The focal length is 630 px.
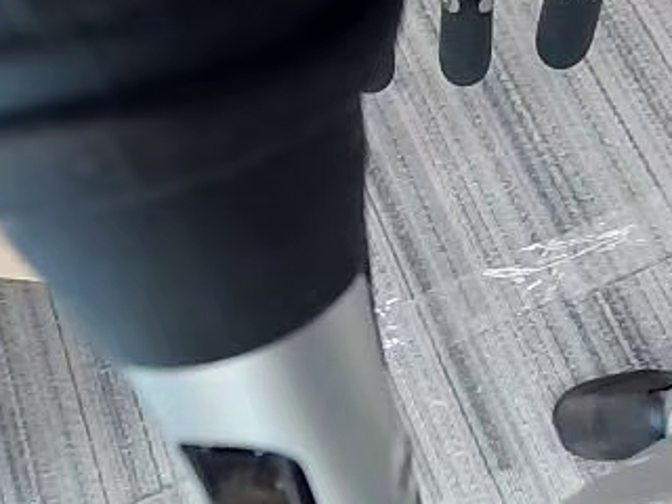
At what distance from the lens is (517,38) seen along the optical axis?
1.939ft

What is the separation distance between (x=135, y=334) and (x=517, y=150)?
562mm

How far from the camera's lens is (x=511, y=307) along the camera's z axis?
1.857 feet

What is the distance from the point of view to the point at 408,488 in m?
0.080

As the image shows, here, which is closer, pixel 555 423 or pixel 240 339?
pixel 240 339

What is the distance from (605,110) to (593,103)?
1.3 centimetres

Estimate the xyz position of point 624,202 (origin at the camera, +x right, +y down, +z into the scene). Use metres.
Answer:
(0.255, -0.043, 0.539)

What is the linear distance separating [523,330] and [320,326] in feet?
1.738

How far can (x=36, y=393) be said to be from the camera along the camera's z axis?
2.454ft

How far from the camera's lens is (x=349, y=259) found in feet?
0.211

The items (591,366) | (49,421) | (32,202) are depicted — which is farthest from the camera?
(49,421)

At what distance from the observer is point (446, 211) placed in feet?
1.960

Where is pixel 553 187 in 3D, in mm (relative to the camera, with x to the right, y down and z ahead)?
(199, -59, 563)

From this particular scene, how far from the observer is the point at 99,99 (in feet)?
0.159

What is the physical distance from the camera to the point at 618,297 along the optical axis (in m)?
0.533

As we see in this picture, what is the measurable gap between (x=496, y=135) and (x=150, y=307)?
1.866 feet

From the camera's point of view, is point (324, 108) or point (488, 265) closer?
point (324, 108)

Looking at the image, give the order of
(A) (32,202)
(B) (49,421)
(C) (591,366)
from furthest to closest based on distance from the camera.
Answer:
(B) (49,421), (C) (591,366), (A) (32,202)

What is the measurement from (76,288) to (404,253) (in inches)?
21.97

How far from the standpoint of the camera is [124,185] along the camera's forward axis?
51 millimetres

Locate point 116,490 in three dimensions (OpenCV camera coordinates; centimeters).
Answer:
(-22.2, 24.2, 69.2)
